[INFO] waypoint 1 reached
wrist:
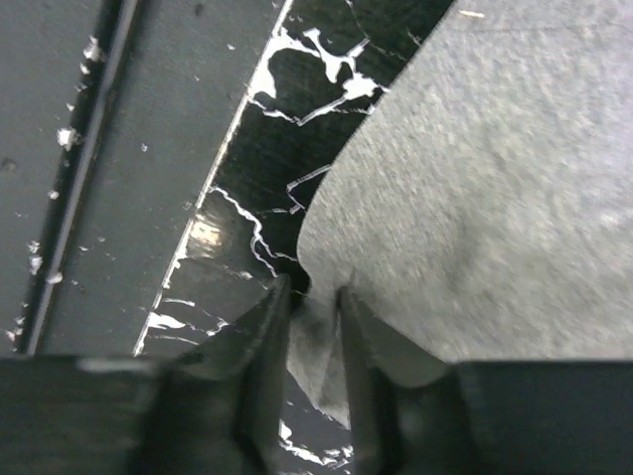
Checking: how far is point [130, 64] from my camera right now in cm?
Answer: Maybe 11.8 centimetres.
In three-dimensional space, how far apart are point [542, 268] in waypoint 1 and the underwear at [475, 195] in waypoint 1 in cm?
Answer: Roughly 4.1 centimetres in a straight line.
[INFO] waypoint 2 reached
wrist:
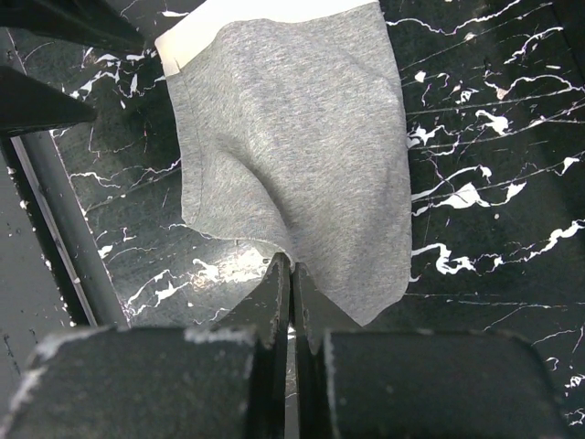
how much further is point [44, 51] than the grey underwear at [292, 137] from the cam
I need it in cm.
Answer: Looks like 5.2 centimetres.
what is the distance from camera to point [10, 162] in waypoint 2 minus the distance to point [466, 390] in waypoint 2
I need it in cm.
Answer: Around 24.4 centimetres deeper.
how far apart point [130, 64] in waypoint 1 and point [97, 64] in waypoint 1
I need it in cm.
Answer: Estimated: 0.9 centimetres.
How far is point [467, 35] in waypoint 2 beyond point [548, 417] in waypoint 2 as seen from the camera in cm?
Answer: 18.7 centimetres.
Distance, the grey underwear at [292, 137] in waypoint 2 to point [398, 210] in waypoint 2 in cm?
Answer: That's roughly 7.6 centimetres.
